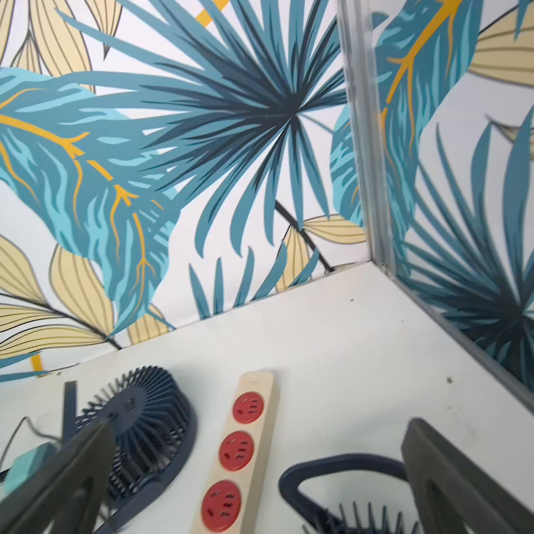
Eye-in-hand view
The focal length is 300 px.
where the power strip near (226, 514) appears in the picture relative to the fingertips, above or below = below
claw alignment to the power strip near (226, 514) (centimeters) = left by 2.8; down by 21.4
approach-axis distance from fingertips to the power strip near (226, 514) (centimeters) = 8.0
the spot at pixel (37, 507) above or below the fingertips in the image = below
